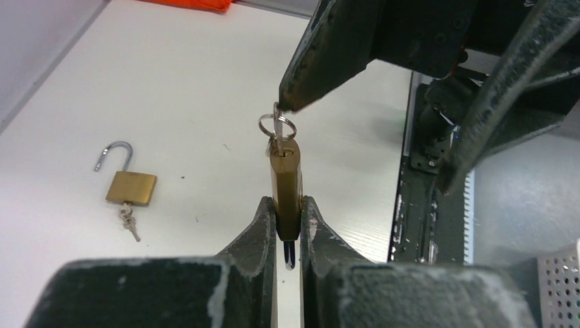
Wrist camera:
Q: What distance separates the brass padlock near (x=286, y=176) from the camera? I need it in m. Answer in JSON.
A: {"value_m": 0.112}
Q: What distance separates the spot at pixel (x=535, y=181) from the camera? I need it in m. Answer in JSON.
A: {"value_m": 0.526}
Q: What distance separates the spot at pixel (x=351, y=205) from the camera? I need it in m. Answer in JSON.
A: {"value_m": 0.494}
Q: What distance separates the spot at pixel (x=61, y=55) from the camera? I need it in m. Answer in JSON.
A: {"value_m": 0.607}
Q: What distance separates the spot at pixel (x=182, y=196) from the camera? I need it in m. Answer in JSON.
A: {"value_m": 0.488}
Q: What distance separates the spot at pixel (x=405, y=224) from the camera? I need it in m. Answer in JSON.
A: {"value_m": 0.483}
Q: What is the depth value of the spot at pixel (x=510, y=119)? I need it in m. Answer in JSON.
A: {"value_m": 0.113}
